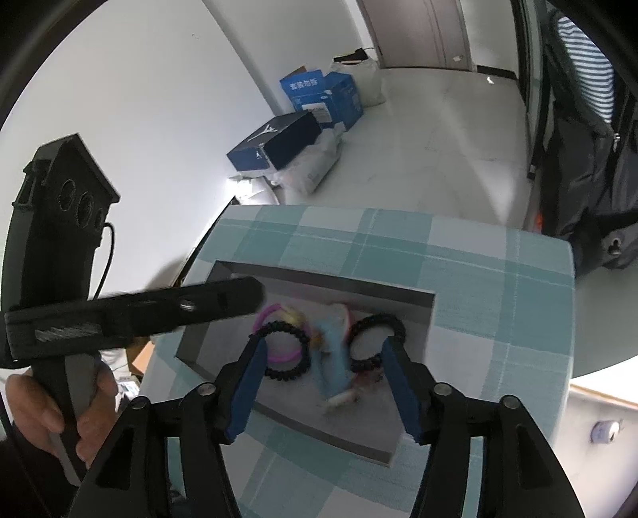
<question>What depth does the camera see the dark shoe box near [279, 139] at (centimeters)? Format: JSON</question>
<answer>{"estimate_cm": 82.9}</answer>
<question>Depth estimate for the spot at [192, 222], please. In centimeters, please. Format: JSON</question>
<answer>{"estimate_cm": 91.6}</answer>
<question>Is the spot at [507, 180] or the spot at [374, 474] the nearer one? Format: JSON</question>
<answer>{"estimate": "spot at [374, 474]"}</answer>
